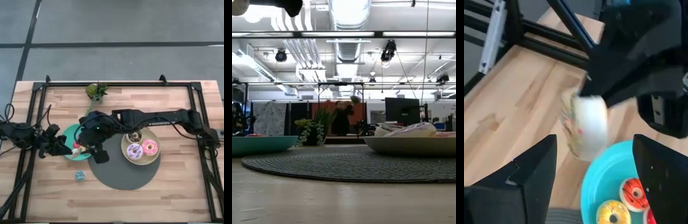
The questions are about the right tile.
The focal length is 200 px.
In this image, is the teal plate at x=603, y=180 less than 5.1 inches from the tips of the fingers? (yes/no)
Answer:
No
